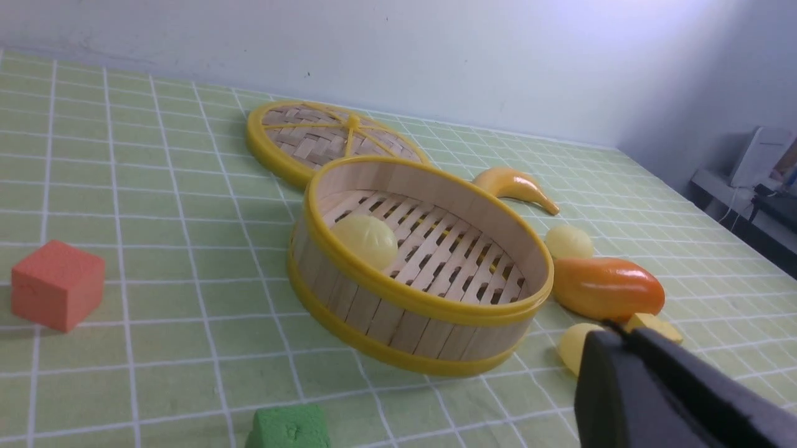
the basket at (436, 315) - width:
0.192 metres.
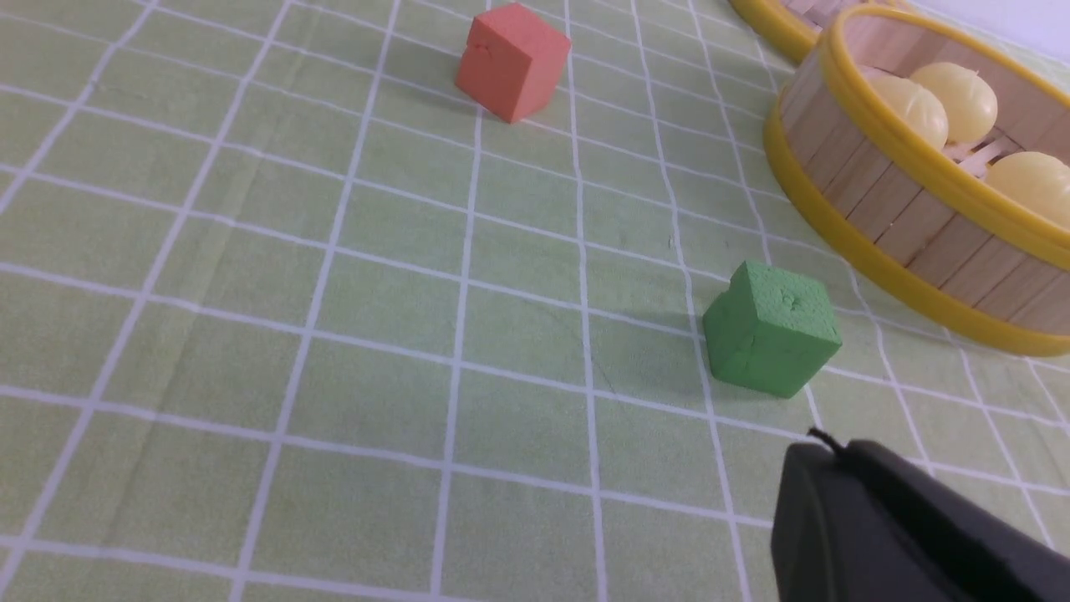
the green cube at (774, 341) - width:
0.050 metres.
